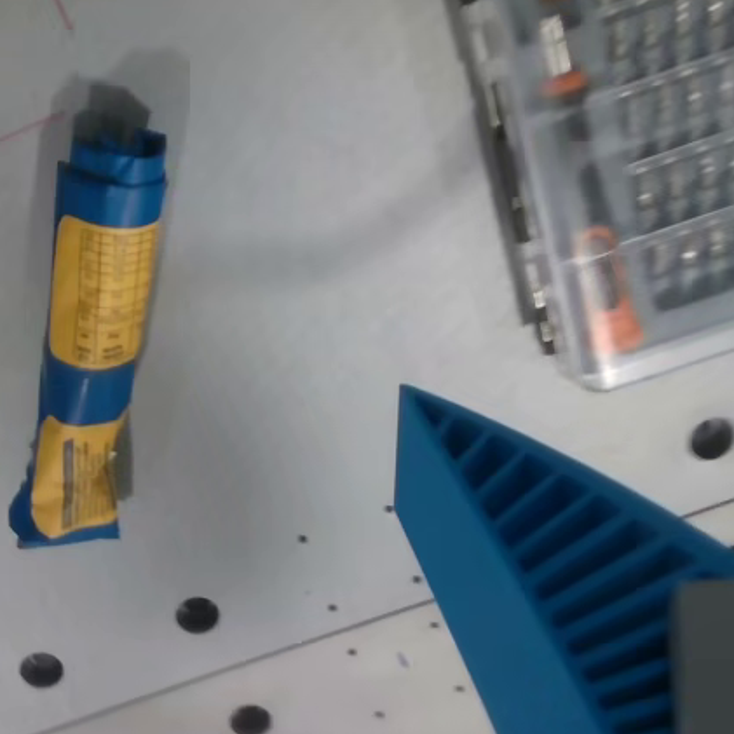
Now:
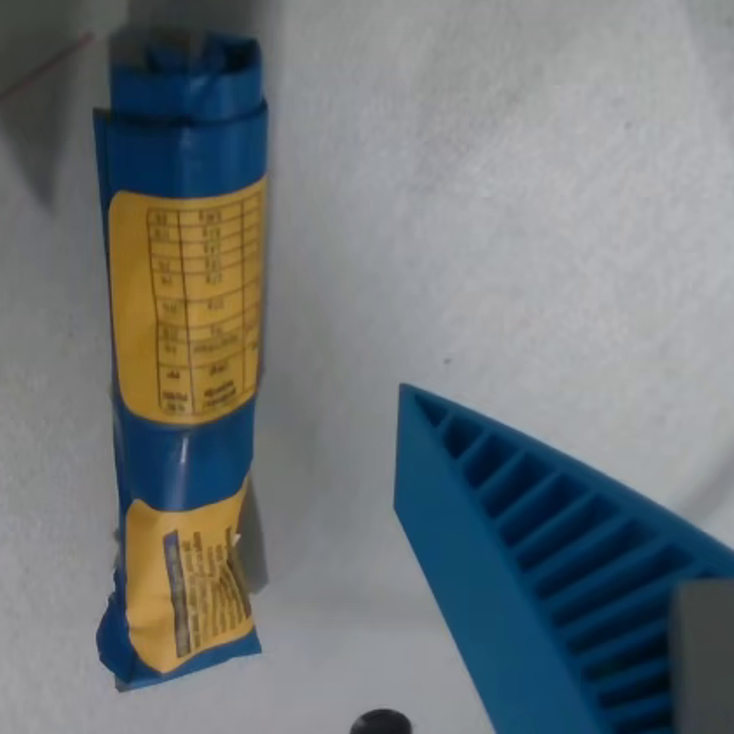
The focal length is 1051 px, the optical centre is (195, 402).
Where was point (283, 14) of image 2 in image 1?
[186, 120]
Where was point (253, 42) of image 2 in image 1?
[163, 137]
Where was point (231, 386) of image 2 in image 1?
[120, 348]
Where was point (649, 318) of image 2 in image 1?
[400, 347]
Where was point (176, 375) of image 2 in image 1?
[86, 336]
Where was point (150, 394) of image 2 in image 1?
[68, 346]
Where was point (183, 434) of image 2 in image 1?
[86, 375]
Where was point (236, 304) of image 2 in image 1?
[130, 296]
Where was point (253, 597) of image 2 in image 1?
[120, 501]
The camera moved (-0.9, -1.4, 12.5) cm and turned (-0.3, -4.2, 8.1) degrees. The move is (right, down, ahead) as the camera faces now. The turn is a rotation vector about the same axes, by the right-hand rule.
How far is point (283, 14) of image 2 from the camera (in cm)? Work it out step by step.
In image 1: (186, 120)
Lens distortion: small
Corrected for the turn = (186, 120) rotated by (0.3, 4.2, -8.1) degrees = (223, 113)
Parallax in y = 113 - 14 = 99 px
Pixels from centre = 113 - 402 = -289 px
Depth = (focal length × move down - pixels from centre × move ahead) / parallax = (1051 × (-1.4) - (-289) × 12.5) / 99 = (-1471.4 - (-3612.5)) / 99 = 2141.1 / 99 = 21.6 cm
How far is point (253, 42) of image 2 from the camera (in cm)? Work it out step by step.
In image 1: (163, 137)
Lens distortion: small
Corrected for the turn = (163, 137) rotated by (0.3, 4.2, -8.1) degrees = (202, 133)
Parallax in y = 133 - 42 = 91 px
Pixels from centre = 133 - 402 = -269 px
Depth = (focal length × move down - pixels from centre × move ahead) / parallax = (1051 × (-1.4) - (-269) × 12.5) / 91 = (-1471.4 - (-3362.5)) / 91 = 1891.1 / 91 = 20.8 cm
